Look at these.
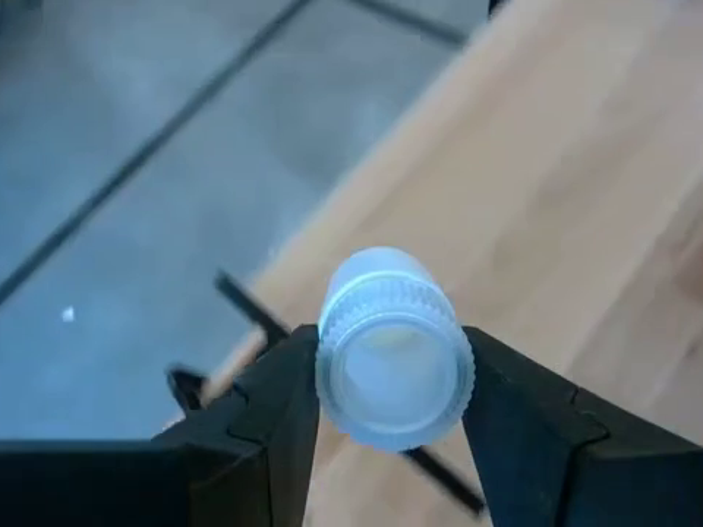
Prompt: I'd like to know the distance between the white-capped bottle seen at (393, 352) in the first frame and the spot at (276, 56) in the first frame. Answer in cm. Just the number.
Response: 201.6

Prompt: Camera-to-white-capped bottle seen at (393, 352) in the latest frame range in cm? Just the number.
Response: 9.1

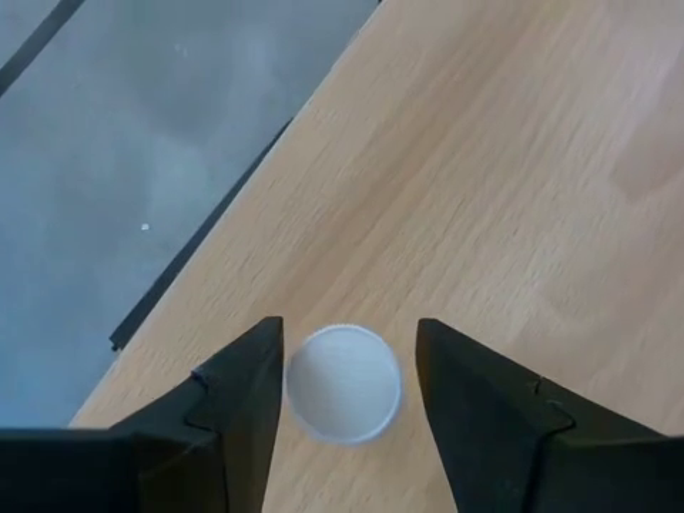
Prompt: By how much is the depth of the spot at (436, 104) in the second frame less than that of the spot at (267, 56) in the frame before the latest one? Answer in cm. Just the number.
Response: 171.7

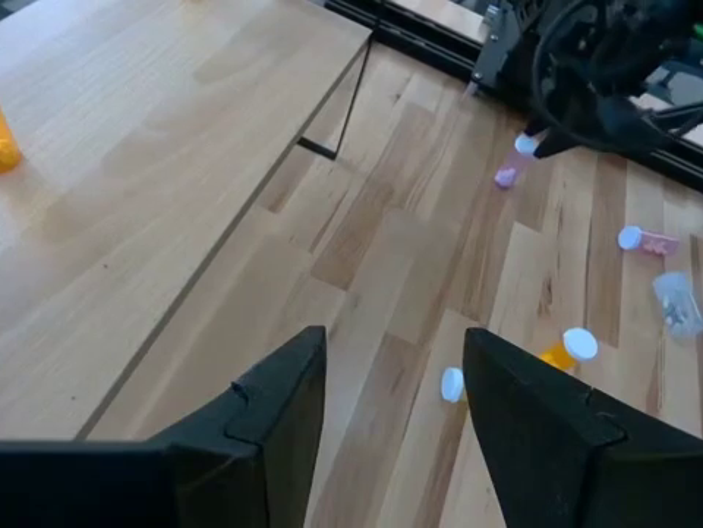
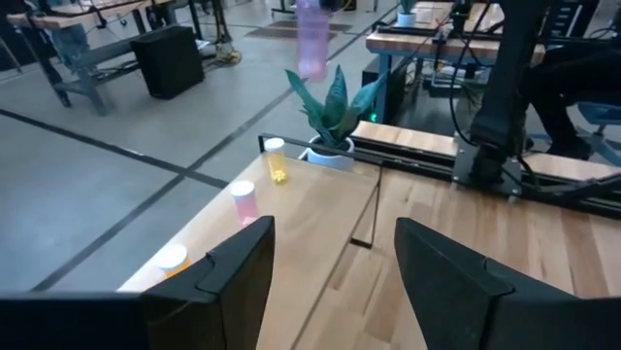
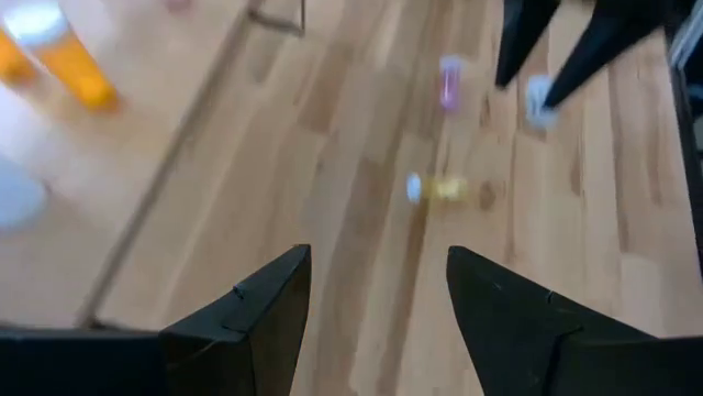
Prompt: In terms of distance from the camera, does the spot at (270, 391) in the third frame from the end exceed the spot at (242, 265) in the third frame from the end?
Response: no

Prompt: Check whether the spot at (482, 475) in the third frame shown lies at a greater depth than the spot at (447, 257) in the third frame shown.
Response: no

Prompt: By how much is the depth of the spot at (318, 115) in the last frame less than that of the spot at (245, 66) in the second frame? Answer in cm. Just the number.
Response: 74.9

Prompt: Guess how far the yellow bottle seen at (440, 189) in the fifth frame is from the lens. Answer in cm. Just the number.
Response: 40.7

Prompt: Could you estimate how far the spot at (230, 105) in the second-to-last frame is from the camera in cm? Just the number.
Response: 302.6

